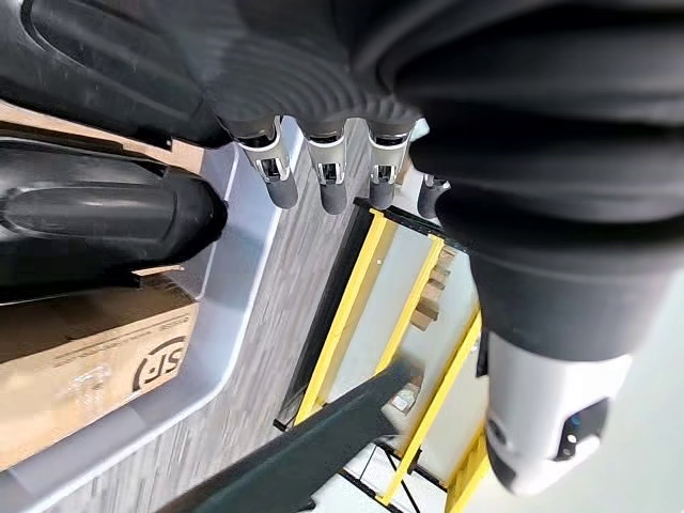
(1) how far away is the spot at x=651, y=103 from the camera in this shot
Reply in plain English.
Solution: The depth is 0.042 metres.
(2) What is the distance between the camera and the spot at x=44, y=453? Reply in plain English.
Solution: Approximately 0.391 metres.
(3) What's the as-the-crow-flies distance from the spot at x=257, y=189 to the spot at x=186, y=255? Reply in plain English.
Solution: My estimate is 0.146 metres.
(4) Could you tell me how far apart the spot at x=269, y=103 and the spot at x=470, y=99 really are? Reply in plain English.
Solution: I'd say 0.059 metres.
